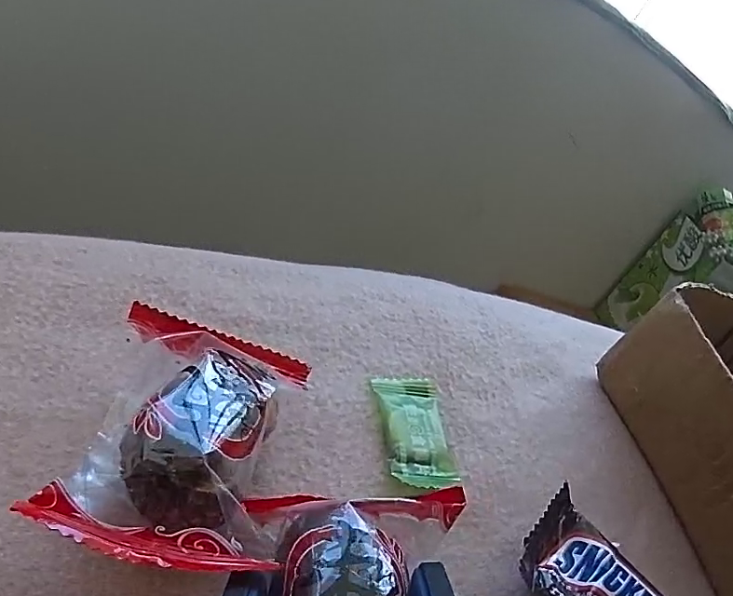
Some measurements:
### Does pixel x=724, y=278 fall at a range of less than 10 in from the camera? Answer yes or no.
no

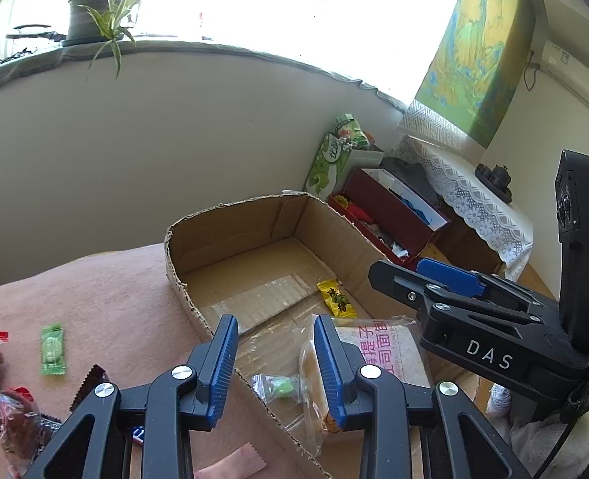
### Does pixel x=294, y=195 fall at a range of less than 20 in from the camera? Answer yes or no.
yes

